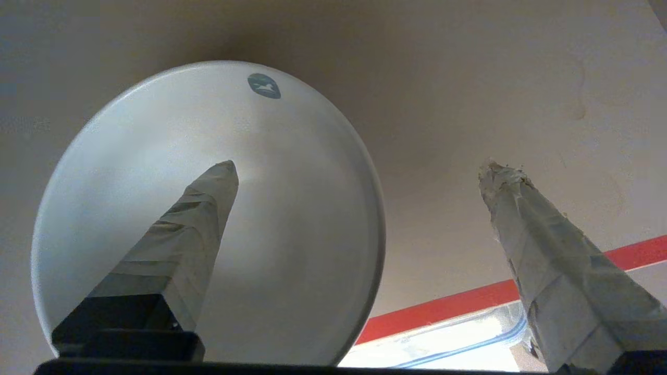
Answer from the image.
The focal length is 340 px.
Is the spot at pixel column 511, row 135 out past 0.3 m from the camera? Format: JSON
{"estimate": false}

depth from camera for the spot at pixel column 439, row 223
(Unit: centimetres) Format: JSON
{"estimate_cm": 16.1}

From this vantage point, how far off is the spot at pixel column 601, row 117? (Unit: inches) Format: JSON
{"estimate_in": 6.4}

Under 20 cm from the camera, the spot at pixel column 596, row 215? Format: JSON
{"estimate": true}

